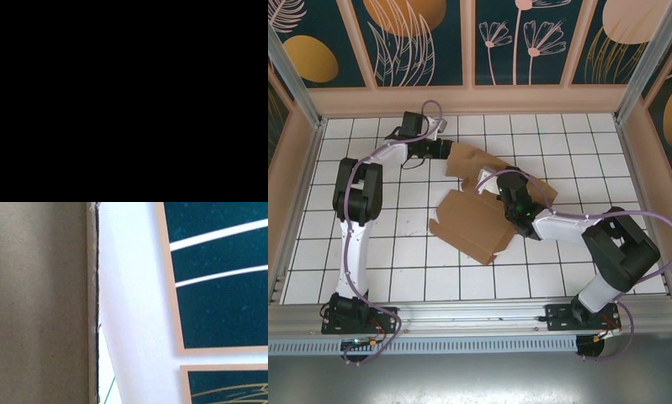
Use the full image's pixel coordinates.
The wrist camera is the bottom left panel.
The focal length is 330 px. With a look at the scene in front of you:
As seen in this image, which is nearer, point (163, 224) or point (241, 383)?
point (163, 224)

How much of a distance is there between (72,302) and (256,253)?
377mm

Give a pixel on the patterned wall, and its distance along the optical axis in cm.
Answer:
(251,249), 44.2 cm

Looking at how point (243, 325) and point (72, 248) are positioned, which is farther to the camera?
point (243, 325)

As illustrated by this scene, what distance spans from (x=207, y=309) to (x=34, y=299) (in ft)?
1.311

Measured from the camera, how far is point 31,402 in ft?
0.363

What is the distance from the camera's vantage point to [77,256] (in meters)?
0.116

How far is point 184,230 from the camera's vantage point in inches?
17.52

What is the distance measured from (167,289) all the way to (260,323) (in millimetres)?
136

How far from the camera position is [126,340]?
0.532 meters

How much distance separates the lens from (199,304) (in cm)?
48.6

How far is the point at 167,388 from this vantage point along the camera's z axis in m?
0.562

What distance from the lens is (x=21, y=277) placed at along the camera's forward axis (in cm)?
11.4

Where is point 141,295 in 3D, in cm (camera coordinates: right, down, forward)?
(1.0, -1.1, 49.4)

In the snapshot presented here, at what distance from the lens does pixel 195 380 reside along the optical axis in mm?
545

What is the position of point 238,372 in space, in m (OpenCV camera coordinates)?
(0.159, 0.107, 0.525)

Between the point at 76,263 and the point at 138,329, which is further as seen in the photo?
the point at 138,329

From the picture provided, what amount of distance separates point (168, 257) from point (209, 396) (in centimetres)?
24.8
